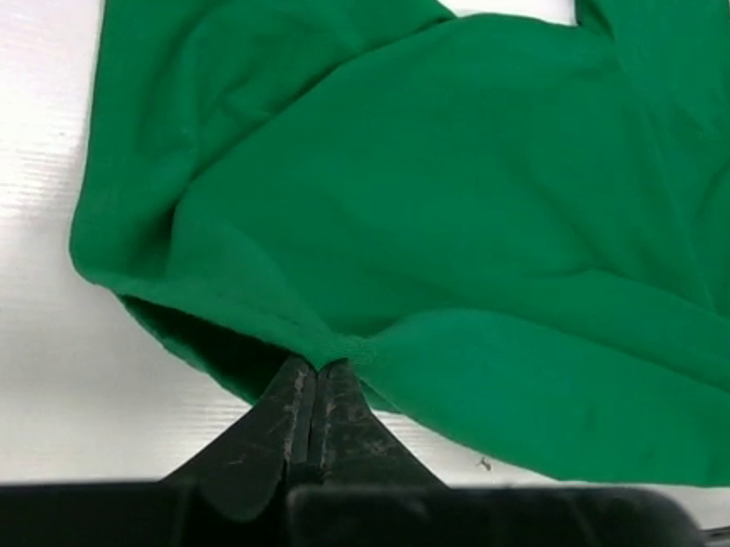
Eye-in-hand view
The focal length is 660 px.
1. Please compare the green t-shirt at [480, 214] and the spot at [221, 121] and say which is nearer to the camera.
Should be the spot at [221, 121].
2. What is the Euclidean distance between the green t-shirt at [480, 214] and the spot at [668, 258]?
The distance is about 17.3 centimetres.
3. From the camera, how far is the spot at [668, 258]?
About 50.4 centimetres.
